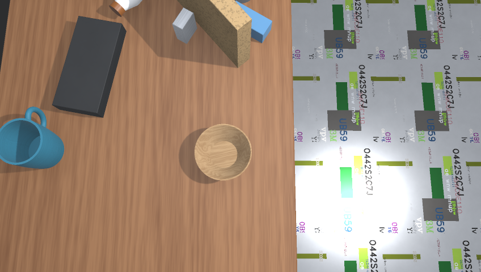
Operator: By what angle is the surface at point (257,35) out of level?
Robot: 89°
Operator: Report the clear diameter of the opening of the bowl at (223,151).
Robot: 98 mm
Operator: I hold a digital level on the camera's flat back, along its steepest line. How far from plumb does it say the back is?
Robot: 78°
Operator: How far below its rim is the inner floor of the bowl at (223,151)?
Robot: 28 mm
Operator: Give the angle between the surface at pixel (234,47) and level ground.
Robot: 90°
